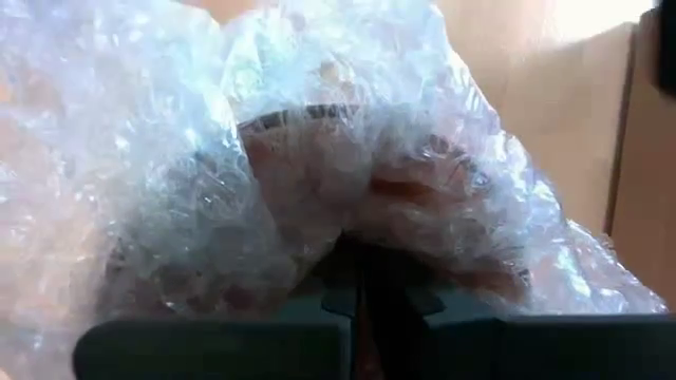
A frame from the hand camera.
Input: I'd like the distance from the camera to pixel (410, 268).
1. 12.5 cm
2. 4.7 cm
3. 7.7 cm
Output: 3
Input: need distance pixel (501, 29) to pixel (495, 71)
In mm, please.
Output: 22 mm
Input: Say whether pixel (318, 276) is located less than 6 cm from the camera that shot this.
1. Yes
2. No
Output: 2
